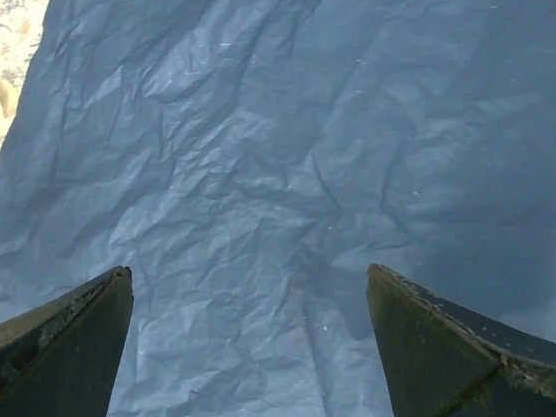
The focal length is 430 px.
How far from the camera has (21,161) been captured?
437 mm

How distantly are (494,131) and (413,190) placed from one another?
2.41 inches

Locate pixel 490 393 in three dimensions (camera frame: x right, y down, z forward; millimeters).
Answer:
(36, 32, 75)

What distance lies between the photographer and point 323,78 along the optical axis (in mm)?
337

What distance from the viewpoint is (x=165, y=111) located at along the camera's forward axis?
0.384m

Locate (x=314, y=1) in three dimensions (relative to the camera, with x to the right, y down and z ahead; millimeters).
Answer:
(29, -167, 355)

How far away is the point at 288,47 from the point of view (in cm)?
35.4

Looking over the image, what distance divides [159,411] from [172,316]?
0.076 meters

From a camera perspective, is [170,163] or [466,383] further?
[170,163]

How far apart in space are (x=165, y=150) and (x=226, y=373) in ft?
0.640

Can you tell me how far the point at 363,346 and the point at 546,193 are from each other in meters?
0.145

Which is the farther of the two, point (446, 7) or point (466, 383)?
point (446, 7)

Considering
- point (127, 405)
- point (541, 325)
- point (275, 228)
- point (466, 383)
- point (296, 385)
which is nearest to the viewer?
point (466, 383)

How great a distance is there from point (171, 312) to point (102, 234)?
0.349 ft

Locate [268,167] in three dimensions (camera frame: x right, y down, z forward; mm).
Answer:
(-8, -32, 339)

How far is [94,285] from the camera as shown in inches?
4.65

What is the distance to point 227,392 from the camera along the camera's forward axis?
31.9 centimetres

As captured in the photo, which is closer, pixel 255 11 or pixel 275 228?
pixel 275 228

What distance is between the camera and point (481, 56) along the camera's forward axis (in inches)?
11.72

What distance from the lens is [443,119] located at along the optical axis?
298 millimetres

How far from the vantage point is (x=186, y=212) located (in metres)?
0.360

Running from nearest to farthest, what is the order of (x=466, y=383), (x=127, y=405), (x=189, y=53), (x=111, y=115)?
(x=466, y=383)
(x=127, y=405)
(x=189, y=53)
(x=111, y=115)

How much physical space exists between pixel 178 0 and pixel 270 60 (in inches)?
5.09
